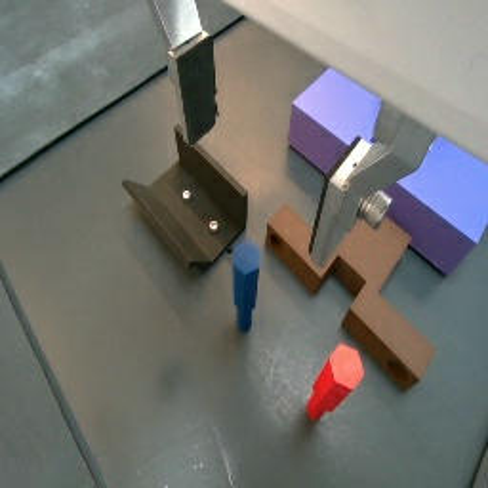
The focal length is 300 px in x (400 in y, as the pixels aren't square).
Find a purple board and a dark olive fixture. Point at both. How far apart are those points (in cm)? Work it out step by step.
Purple board: pixel (334, 124), depth ≈ 35.6 cm
Dark olive fixture: pixel (193, 208), depth ≈ 36.4 cm
Gap across the image ≈ 18.6 cm
Depth gap = 36.4 - 35.6 = 0.8 cm
Straight-line distance = √(gap across the image² + depth gap²) = √(18.6² + 0.8²) = 18.6 cm
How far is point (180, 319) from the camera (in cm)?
30.9
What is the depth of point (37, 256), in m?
0.342
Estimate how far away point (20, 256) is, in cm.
34.2
